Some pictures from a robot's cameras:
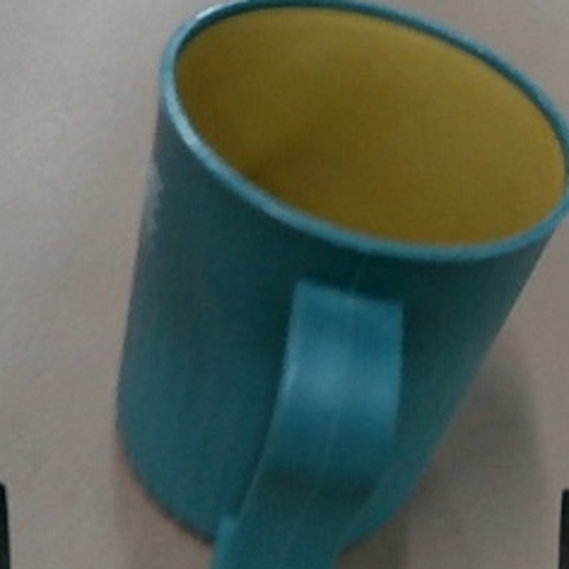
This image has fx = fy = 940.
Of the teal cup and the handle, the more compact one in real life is the handle.
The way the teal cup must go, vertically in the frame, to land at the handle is down.
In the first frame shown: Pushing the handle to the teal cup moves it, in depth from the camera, farther
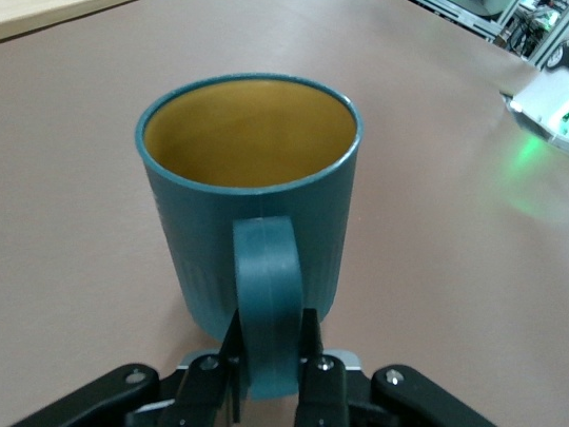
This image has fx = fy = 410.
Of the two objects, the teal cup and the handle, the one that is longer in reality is the teal cup.
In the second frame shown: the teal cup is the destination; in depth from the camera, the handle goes farther
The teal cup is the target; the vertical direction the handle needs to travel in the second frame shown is up.
